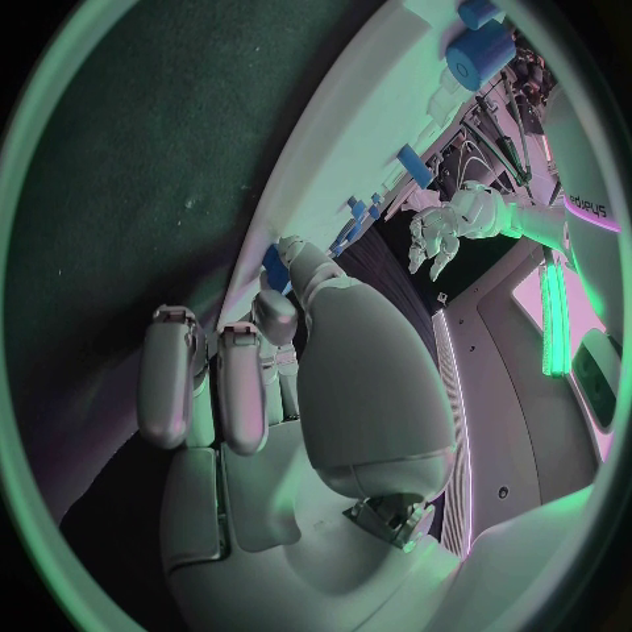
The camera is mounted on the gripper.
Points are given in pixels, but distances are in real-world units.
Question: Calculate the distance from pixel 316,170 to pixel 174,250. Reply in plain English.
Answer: It comes to 6.6 cm.

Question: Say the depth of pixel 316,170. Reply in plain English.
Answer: The depth is 6.7 cm.

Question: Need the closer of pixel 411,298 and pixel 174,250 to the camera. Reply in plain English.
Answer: Pixel 174,250 sits closer.

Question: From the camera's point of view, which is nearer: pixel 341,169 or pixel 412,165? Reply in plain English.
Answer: pixel 341,169

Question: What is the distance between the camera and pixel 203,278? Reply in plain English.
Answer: Around 8.9 cm.

